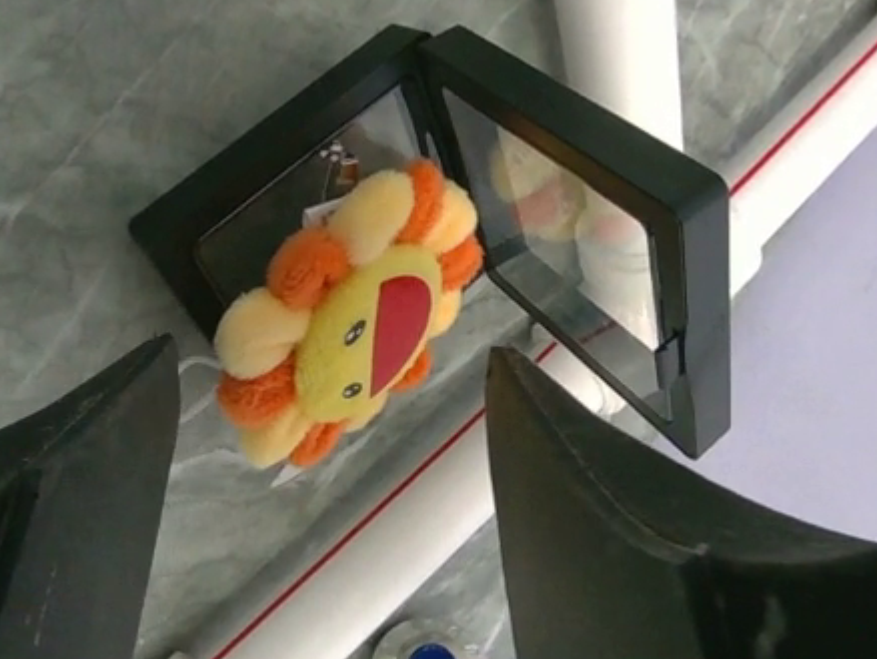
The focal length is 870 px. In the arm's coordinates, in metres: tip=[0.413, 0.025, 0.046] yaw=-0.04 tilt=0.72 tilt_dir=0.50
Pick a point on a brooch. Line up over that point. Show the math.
Brooch: at (355, 321)
Going straight down, the gripper lands at: (328, 361)
Gap right in the picture ≈ 0.006 m
Gap up in the picture ≈ 0.007 m
Picture right, in the arm's axes = (cos(yaw), sin(yaw)) = (cos(-0.04), sin(-0.04)) = (0.999, -0.040)
Picture up, in the arm's axes = (-sin(yaw), cos(yaw)) = (0.040, 0.999)
Move = gap right · picture right + gap up · picture up = 0.006 · (0.999, -0.040) + 0.007 · (0.040, 0.999) = (0.006, 0.007) m
Target = tip + move = (0.413, 0.025) + (0.006, 0.007) = (0.419, 0.032) m
Distance to move = √(0.006² + 0.007²) = 0.009 m
Lined up to begin with (within 0.02 m)? 0.009 < 0.02, so yes
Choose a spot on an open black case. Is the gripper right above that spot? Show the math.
Open black case: at (679, 277)
Going straight down, the gripper lands at: (328, 361)
Gap right in the picture ≈ 0.037 m
Gap up in the picture ≈ 0.024 m
Picture right, in the arm's axes = (cos(yaw), sin(yaw)) = (cos(-0.04), sin(-0.04)) = (0.999, -0.040)
Picture up, in the arm's axes = (-sin(yaw), cos(yaw)) = (0.040, 0.999)
Move = gap right · picture right + gap up · picture up = 0.037 · (0.999, -0.040) + 0.024 · (0.040, 0.999) = (0.038, 0.022) m
Target = tip + move = (0.413, 0.025) + (0.038, 0.022) = (0.451, 0.047) m
Distance to move = √(0.038² + 0.022²) = 0.044 m
Lined up (within 0.02 m)? 0.044 ≥ 0.02, so no
